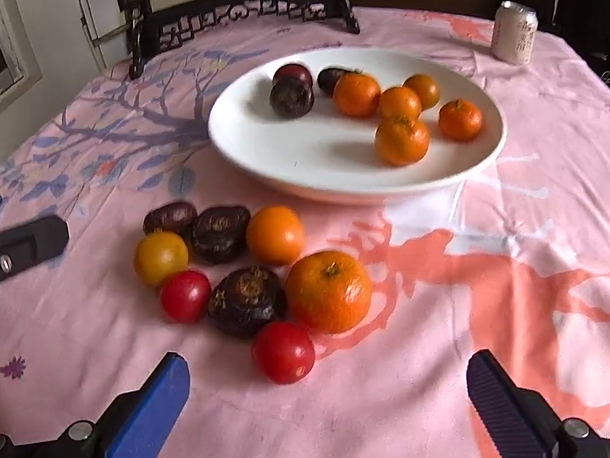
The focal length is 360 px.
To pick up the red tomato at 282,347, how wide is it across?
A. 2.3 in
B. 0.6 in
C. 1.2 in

C

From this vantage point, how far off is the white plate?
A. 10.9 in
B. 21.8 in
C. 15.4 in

A

